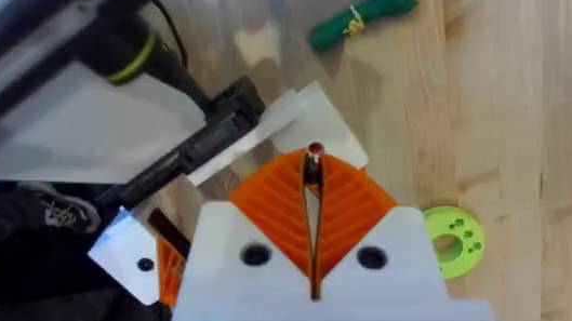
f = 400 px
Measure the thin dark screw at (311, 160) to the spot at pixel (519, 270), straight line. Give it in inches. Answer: 16.3
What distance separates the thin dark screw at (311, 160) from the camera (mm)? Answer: 185
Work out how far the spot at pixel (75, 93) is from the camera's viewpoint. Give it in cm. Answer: 13.2
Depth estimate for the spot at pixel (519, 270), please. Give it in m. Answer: 0.468
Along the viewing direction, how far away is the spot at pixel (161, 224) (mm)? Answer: 260
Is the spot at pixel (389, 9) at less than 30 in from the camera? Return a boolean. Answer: True
